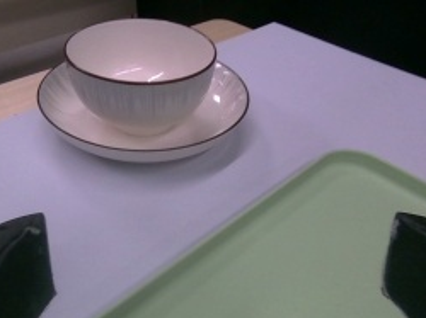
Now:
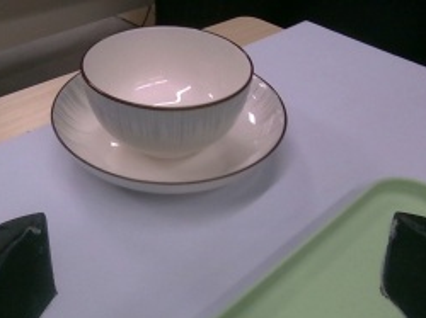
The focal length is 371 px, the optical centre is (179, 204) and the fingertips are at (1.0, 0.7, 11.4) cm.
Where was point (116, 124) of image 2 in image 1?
[95, 100]
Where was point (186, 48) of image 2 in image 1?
[158, 37]
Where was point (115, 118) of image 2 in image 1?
[94, 95]
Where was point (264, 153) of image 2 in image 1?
[228, 126]
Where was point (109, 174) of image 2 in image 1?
[92, 144]
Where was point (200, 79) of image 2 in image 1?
[170, 65]
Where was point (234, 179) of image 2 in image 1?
[201, 146]
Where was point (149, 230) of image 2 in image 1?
[128, 193]
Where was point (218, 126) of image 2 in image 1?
[186, 102]
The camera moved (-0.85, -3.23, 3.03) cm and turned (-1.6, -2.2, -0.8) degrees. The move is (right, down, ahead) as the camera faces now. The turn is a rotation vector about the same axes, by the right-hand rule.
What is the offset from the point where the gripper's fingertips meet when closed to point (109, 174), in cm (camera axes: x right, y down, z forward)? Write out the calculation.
Same point in image 1: (92, 144)
Lens distortion: small
Corrected for the turn = (92, 144) rotated by (1.6, 2.2, 0.8) degrees = (107, 133)
Shift in y = 133 − 174 = -41 px
Pixels from centre = 133 − 204 = -71 px
Depth = (focal length × move down − pixels from centre × move ahead) ÷ shift = (371 × (-3.23) − (-71) × 3.03) ÷ (-41) = (-1198.33 − (-215.13)) ÷ (-41) = -983.2 ÷ (-41) = 24.0 cm
Right of the camera = (x − centre x) × depth ÷ focal length = (109 − 179) × 24.0 ÷ 371 = -4.5 cm
Down from the camera = (y − centre y) × depth ÷ focal length = (174 − 204) × 24.0 ÷ 371 = -1.9 cm
Offset = (right, down, depth) − fingertips = (-4.5, -1.9, 24.0) − (1.0, 0.7, 11.4) = (-5.5, -2.6, 12.6) cm
Between the fingers? no
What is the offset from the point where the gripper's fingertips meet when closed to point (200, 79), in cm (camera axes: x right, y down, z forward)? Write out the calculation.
Same point in image 1: (170, 65)
Lens distortion: small
Corrected for the turn = (170, 65) rotated by (1.6, 2.2, 0.8) degrees = (186, 53)
Shift in y = 53 − 79 = -26 px
Pixels from centre = 53 − 204 = -151 px
Depth = (focal length × move down − pixels from centre × move ahead) ÷ shift = (371 × (-3.23) − (-151) × 3.03) ÷ (-26) = (-1198.33 − (-457.53)) ÷ (-26) = -740.8 ÷ (-26) = 28.5 cm
Right of the camera = (x − centre x) × depth ÷ focal length = (200 − 179) × 28.5 ÷ 371 = 1.6 cm
Down from the camera = (y − centre y) × depth ÷ focal length = (79 − 204) × 28.5 ÷ 371 = -9.6 cm
Offset = (right, down, depth) − fingertips = (1.6, -9.6, 28.5) − (1.0, 0.7, 11.4) = (0.6, -10.3, 17.1) cm
Between the fingers? no
